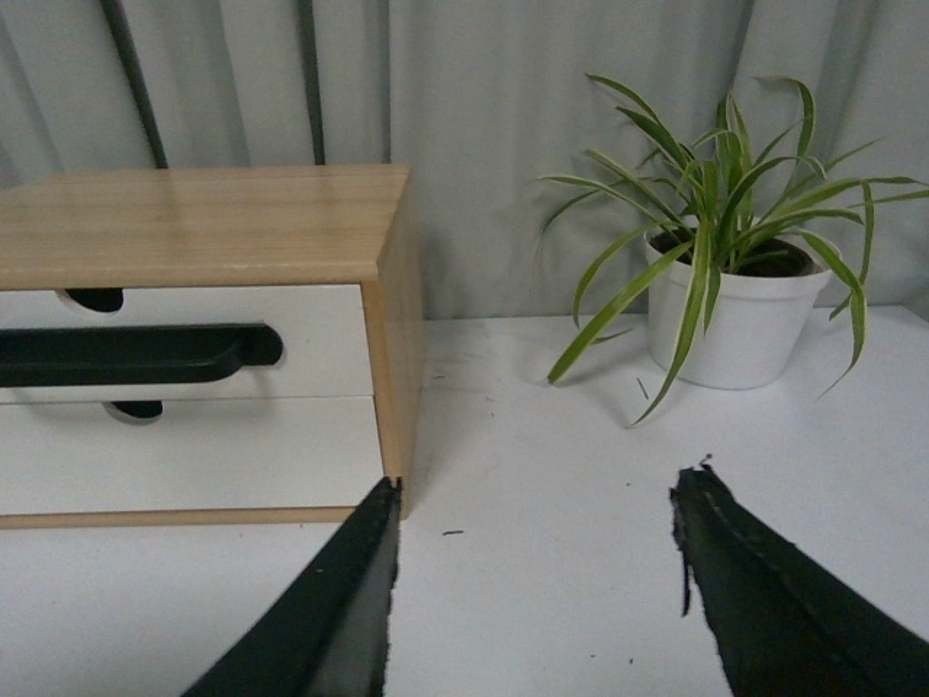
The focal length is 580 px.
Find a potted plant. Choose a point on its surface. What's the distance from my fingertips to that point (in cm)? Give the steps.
Where the fingertips would meet: pixel (510, 485), depth ≈ 10.0 cm
Potted plant: pixel (723, 250), depth ≈ 54.5 cm
Forward = object depth - fingertip depth = 54.5 - 10.0 = 44.5 cm
Right of the fingertips ≈ 23.7 cm
Down from the fingertips ≈ -12.2 cm
Straight-line distance = sqrt(forward^2 + right^2 + down^2) = sqrt(44.5^2 + 23.7^2 + (-12.2)^2) = 51.9 cm
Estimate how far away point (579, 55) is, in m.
0.55
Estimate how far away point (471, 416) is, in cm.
55.2
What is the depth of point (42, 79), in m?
0.54
